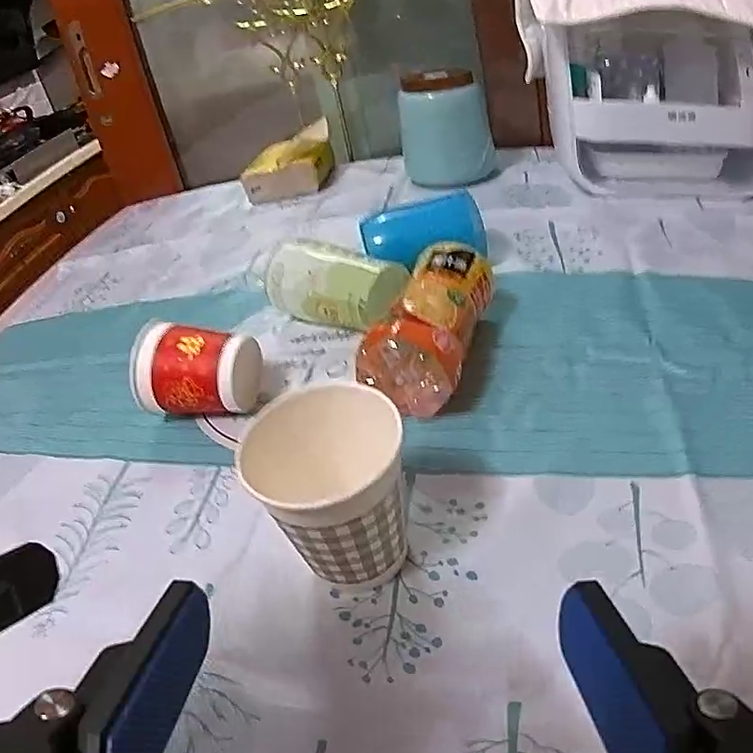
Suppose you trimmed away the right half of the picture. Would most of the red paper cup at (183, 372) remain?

yes

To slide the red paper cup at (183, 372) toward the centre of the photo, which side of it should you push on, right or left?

left

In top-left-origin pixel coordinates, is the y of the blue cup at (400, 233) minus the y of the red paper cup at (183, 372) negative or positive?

negative

